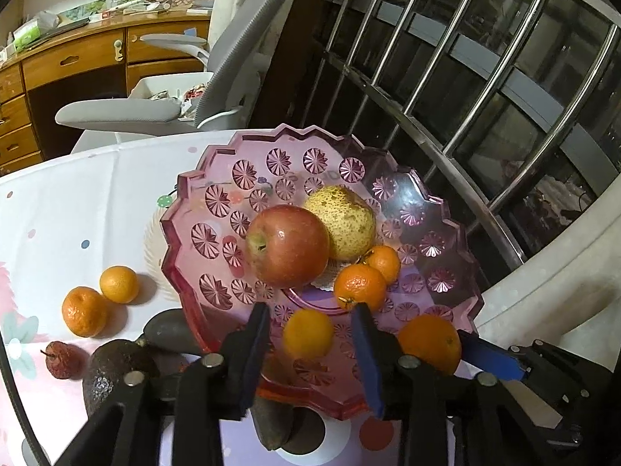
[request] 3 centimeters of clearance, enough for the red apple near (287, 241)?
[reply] no
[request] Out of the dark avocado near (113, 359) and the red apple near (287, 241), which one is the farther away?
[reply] Looks like the red apple.
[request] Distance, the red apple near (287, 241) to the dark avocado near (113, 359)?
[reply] My estimate is 14.3 centimeters.
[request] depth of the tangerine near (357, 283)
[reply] The depth is 21.0 centimeters.
